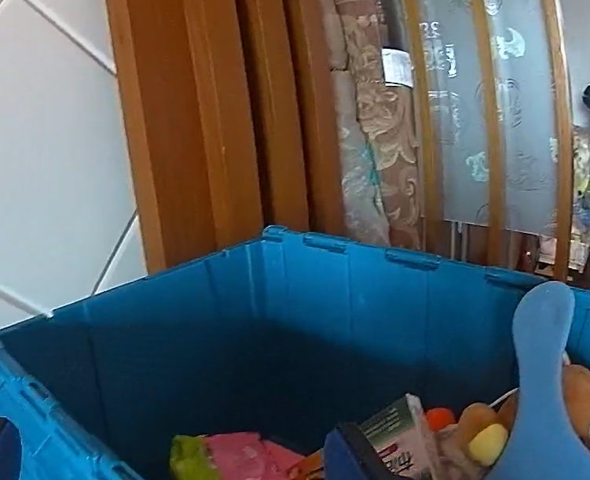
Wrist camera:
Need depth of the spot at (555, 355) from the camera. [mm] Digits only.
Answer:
290
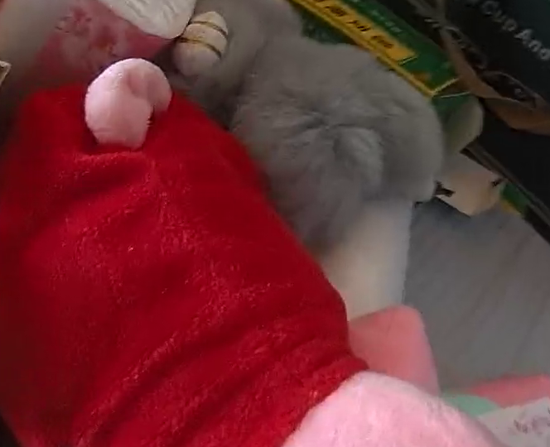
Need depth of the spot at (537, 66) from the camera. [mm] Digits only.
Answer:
223
